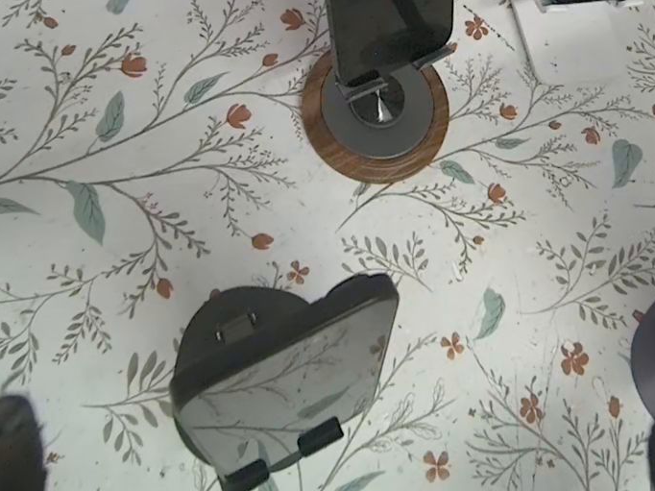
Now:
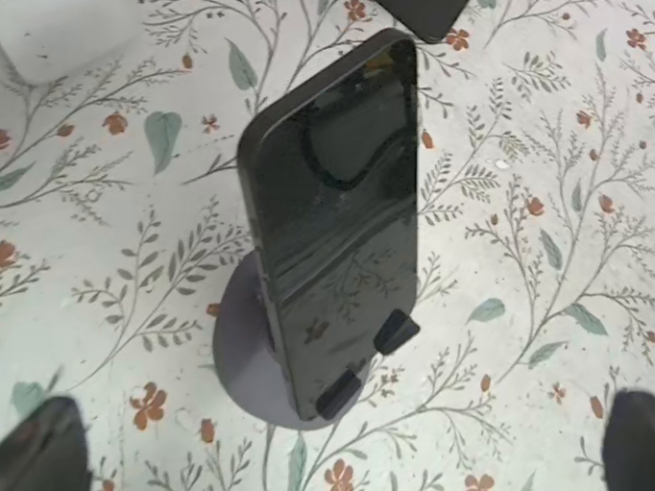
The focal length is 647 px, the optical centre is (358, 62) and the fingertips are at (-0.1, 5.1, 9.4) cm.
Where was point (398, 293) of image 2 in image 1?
out of view
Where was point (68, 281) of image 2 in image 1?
[535, 235]
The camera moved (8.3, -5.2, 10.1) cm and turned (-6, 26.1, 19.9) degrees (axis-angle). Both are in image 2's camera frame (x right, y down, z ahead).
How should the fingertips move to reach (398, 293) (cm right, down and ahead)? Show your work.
Same point in image 1: out of view, so can't triangulate
Estimated depth ≈ 27.3 cm
Right of the camera ≈ 1.7 cm
Down from the camera ≈ 9.1 cm
From the fingertips = (right, down, depth) - fingertips = (1.7, 9.1, 27.3) - (-0.1, 5.1, 9.4) = (1.8, 4.0, 17.9) cm
Between the fingers? no
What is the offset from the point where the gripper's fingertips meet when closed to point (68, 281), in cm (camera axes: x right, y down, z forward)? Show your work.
Same point in image 1: (535, 235)
Lens distortion: small
Without the rotation = (535, 235) rotated by (6, -26.1, -19.9) degrees = (274, 143)
Parallax in x = 274 - 68 = 206 px
Pixels from centre = 274 - 358 = -84 px
Depth = (focal length · move right - pixels from centre · move ahead) / parallax = (647 · 8.3 - (-84) · 10.1) / 206 = (5370.1 - (-848.4)) / 206 = 6218.5 / 206 = 30.2 cm
Right of the camera ≈ -13.5 cm
Down from the camera ≈ 9.5 cm
From the fingertips = (right, down, depth) - fingertips = (-13.5, 9.5, 30.2) - (-0.1, 5.1, 9.4) = (-13.4, 4.4, 20.8) cm
Between the fingers? no
